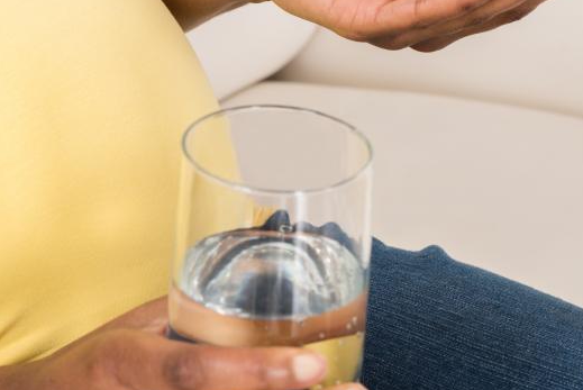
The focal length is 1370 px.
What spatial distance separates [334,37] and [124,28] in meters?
0.73

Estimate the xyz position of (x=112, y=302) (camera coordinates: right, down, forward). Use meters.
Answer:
(-0.09, 0.06, 0.71)

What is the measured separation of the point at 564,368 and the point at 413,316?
9cm

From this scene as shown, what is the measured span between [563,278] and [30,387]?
62 centimetres

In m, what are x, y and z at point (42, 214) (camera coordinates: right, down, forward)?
(-0.12, 0.01, 0.67)

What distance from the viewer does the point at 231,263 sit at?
1.64ft

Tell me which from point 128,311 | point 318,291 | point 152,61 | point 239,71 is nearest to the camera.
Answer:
point 318,291

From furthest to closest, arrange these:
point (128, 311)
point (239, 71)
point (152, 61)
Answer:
point (239, 71) → point (152, 61) → point (128, 311)

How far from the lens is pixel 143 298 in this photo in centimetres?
73

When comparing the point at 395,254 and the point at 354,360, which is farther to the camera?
the point at 395,254

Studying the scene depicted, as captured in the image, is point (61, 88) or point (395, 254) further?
point (395, 254)

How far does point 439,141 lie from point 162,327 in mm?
725

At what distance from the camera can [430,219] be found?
45.7 inches

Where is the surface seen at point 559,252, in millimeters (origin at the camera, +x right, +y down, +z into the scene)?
(216, 46, 1128)

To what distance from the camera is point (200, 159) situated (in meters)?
0.52

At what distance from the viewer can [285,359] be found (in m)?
0.49

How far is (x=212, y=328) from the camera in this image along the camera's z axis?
0.50m

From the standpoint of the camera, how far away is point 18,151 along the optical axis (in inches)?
26.4

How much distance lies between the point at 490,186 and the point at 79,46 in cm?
58

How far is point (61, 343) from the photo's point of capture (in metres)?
0.70

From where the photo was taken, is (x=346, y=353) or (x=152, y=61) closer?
(x=346, y=353)

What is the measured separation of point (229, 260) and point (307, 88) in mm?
900

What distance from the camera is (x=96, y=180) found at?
2.30ft
